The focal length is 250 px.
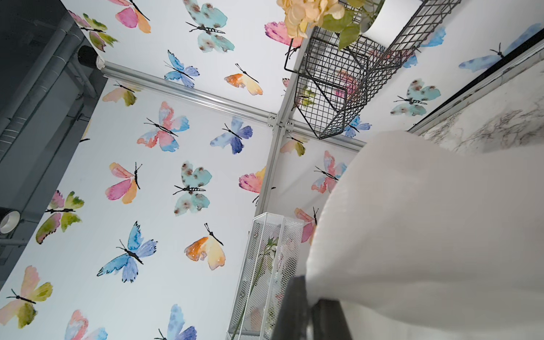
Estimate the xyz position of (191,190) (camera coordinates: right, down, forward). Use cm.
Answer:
(-23.2, 5.4, 76.8)

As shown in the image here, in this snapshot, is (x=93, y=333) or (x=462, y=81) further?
(x=93, y=333)

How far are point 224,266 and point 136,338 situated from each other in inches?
9.49

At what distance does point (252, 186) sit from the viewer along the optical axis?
78.8 centimetres

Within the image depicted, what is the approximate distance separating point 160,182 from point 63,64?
2.258 m

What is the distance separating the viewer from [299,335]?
0.233 ft

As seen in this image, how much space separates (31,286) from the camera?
68.1cm

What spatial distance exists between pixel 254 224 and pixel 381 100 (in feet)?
1.564

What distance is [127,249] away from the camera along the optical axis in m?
0.717

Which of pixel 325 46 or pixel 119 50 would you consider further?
pixel 119 50

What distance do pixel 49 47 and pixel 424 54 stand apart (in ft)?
9.136

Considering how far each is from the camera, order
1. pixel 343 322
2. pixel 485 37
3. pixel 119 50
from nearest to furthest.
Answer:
1. pixel 343 322
2. pixel 485 37
3. pixel 119 50

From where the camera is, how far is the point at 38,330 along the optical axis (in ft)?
2.167

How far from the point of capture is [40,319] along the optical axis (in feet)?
2.186

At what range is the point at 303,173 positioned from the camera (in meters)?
0.818

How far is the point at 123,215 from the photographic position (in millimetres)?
736

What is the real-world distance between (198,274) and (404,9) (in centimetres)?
72.5

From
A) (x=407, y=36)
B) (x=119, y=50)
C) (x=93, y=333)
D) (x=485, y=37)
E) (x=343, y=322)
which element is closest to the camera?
(x=343, y=322)

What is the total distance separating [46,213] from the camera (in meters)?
0.722

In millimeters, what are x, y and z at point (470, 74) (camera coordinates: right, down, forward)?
(453, -203, 491)

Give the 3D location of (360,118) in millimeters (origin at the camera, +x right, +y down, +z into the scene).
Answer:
(279, -151, 730)

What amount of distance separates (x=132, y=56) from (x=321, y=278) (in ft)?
2.708

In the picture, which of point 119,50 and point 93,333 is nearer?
point 93,333
